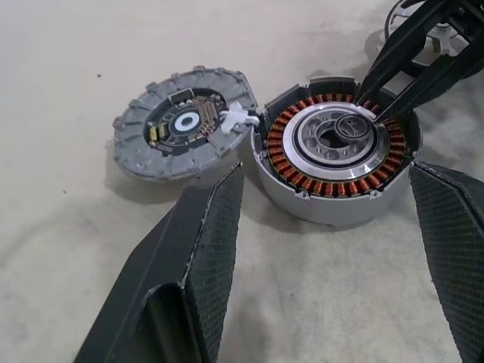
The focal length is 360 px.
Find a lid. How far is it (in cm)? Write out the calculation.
Position in the image: (171, 139)
Opposite edges: (114, 153), (254, 97)
Apparent span = √((254 − 114)² + (153 − 97)²) = 151 px
Real span ≈ 8.9 cm
Depth = focal length × real span / apparent span = 360 × 8.9 / 151 = 21.2 cm
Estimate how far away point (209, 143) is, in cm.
20.4
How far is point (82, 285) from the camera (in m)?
0.179
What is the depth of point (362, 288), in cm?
16.8
